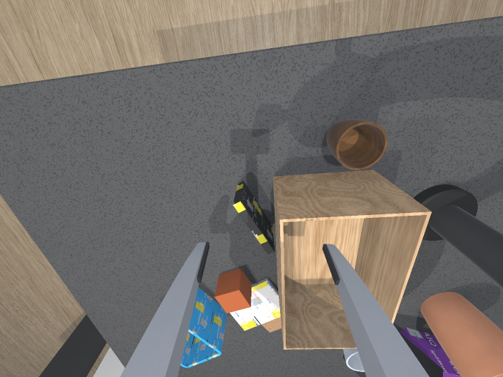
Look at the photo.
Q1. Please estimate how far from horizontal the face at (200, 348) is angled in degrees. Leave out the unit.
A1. 90

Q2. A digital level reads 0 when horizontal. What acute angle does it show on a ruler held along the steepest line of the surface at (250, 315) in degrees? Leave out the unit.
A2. 10

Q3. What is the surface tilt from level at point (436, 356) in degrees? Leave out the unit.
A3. 90

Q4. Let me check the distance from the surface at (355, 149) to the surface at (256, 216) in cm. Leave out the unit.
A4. 15.8

